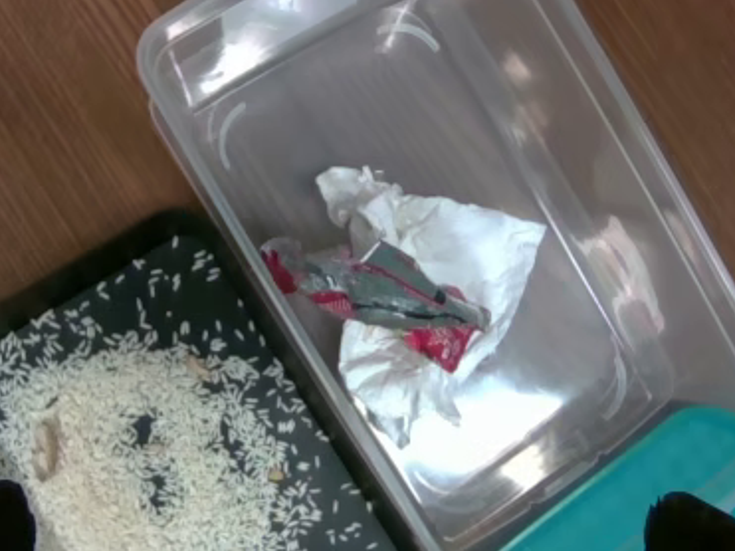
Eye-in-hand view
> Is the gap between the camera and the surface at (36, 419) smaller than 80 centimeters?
Yes
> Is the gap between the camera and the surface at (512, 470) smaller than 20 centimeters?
No
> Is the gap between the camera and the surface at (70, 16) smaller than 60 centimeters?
Yes
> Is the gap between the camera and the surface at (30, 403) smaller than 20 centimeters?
No
